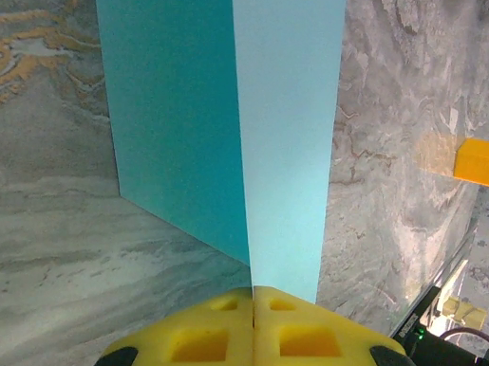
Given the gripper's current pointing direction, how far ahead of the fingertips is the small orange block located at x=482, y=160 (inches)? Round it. about 10 in
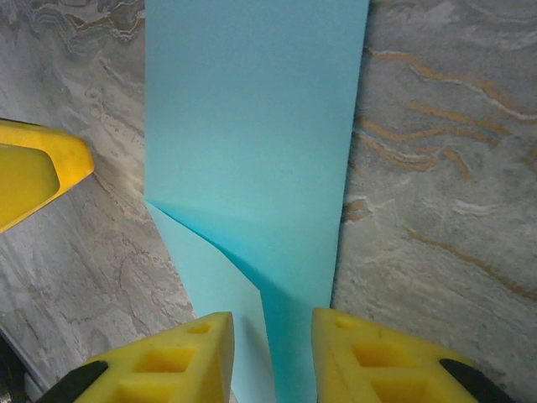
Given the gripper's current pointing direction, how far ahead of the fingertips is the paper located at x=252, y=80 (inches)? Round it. about 2 in
